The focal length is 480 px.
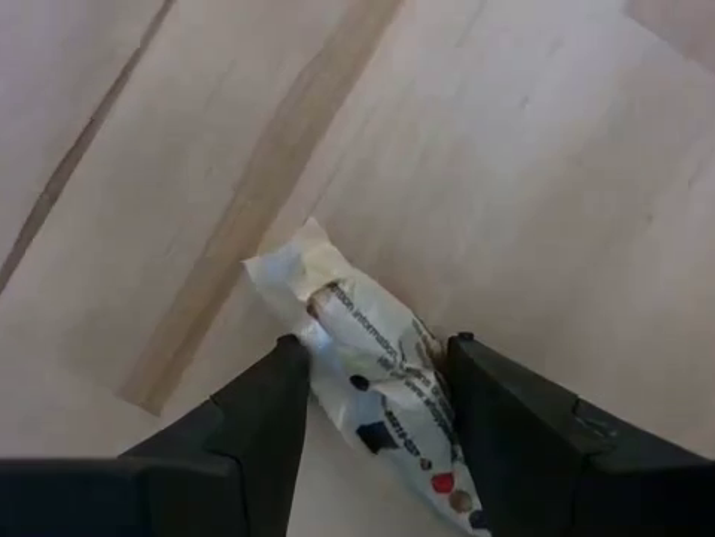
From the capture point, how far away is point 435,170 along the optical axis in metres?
0.107

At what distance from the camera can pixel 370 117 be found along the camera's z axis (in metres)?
0.105

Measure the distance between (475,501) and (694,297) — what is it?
6.9cm

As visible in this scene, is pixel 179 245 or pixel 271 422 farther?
pixel 179 245

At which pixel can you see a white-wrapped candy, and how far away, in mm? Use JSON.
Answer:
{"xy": [367, 366], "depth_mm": 96}

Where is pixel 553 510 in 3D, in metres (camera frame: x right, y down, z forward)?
(0.026, 0.032, 0.065)

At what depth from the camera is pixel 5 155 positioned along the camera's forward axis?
0.098m

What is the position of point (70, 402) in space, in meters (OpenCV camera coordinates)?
(-0.062, 0.029, 0.100)

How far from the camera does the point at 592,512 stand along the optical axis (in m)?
0.057

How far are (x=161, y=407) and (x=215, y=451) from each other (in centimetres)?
5.0

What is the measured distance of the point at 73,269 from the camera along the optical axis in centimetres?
9.9

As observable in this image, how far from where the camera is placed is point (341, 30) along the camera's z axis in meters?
0.105

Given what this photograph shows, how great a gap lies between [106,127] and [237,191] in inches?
1.21

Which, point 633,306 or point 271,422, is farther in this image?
point 633,306

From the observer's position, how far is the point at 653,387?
0.372 feet

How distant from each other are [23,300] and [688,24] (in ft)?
0.524

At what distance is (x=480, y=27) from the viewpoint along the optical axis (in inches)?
4.25
